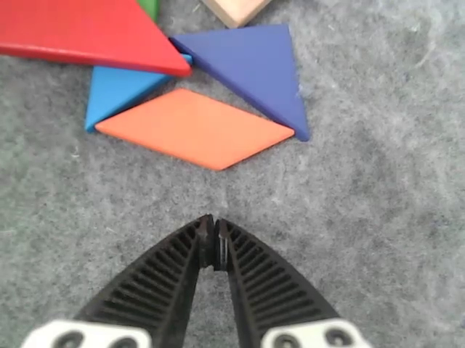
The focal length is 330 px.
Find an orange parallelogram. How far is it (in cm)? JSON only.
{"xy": [192, 127], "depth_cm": 12.8}
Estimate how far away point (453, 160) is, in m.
0.159
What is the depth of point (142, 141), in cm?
12.5
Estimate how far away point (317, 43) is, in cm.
14.9
